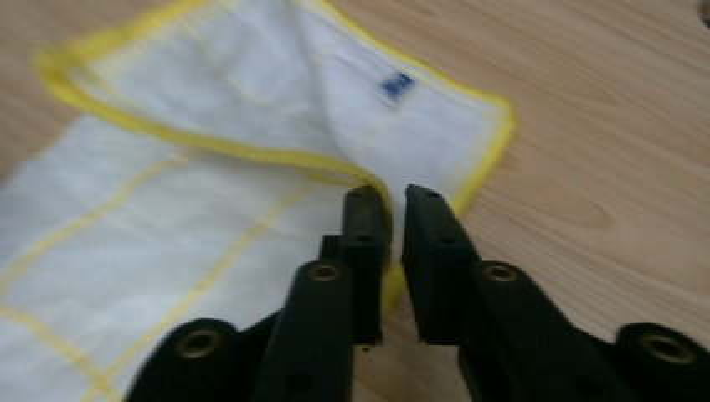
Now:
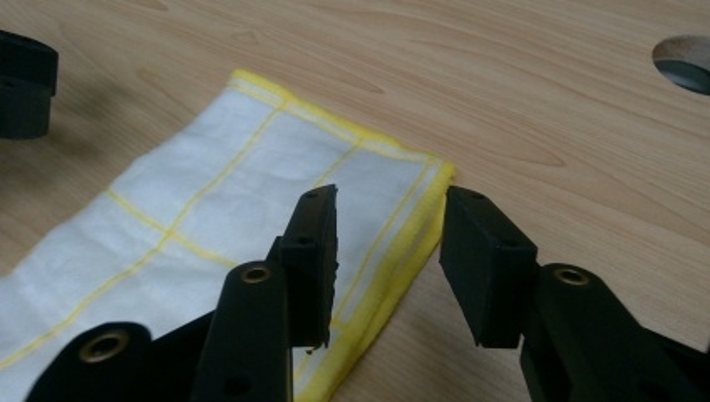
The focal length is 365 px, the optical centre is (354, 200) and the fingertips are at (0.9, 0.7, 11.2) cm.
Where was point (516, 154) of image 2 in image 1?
[570, 89]
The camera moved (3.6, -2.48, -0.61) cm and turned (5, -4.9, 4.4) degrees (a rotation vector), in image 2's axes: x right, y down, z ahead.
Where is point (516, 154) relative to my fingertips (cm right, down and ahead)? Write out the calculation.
In image 1: (570, 89)
Lens distortion: small
Corrected for the turn = (570, 89) rotated by (-5, 4.9, -4.4) degrees = (600, 100)
Disparity in x = 600 - 516 = 84 px
Pixels from centre = 600 - 354 = 246 px
Depth = (focal length · move right - pixels from centre · move ahead) / disparity = (365 · 3.6 - 246 · (-0.61)) / 84 = (1314 - (-150.06)) / 84 = 1464.06 / 84 = 17.4 cm
Right of the camera = (x - centre x) · depth / focal length = (516 - 354) · 17.4 / 365 = 7.7 cm
Down from the camera = (y - centre y) · depth / focal length = (154 - 200) · 17.4 / 365 = -2.2 cm
From the fingertips = (right, down, depth) - fingertips = (7.7, -2.2, 17.4) - (0.9, 0.7, 11.2) = (6.8, -2.9, 6.2) cm
Would closing now pinch that exact spot? no
